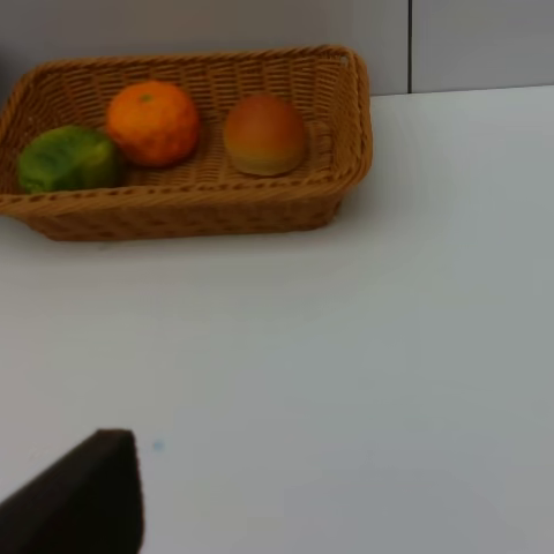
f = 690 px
Q1. Is the tan basket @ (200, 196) still farther away than 570 millimetres along the line the tool tip is pointing?
Options: No | Yes
A1. No

Q2. Looking at the image, how far left or right of the fingertips is the tan basket?
Options: right: 113 millimetres | left: 113 millimetres
A2. left: 113 millimetres

